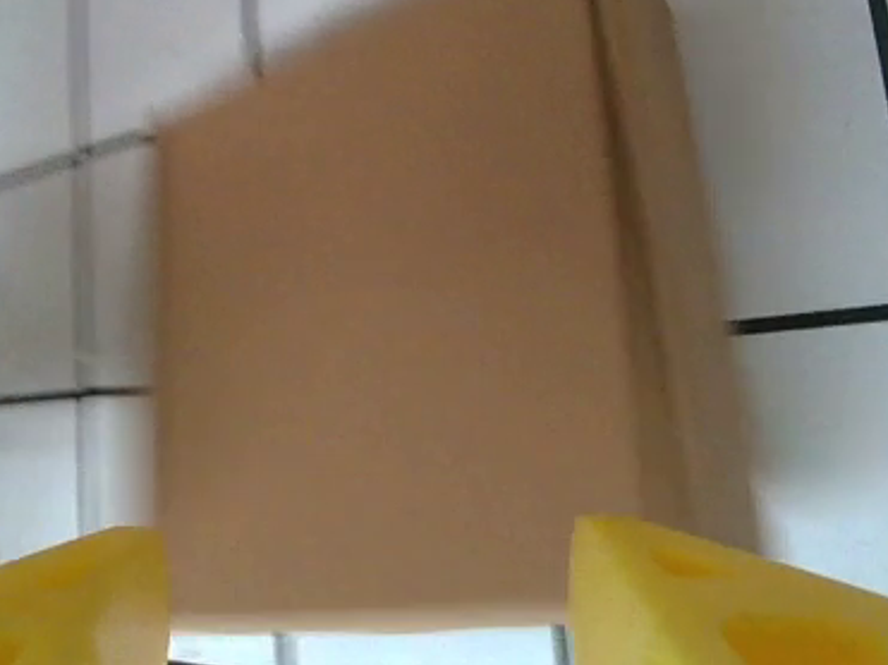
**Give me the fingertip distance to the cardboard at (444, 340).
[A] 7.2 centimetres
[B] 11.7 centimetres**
B

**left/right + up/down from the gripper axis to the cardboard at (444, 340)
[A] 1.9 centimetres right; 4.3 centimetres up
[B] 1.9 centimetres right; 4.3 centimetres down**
B

